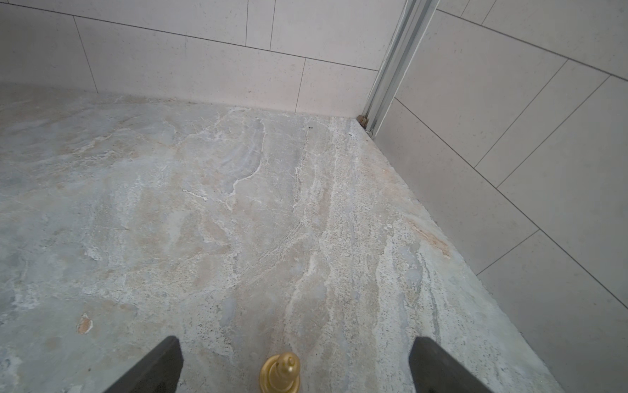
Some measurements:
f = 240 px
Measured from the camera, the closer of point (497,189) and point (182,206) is point (182,206).
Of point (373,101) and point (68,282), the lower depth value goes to point (68,282).
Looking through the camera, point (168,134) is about 12 in away.
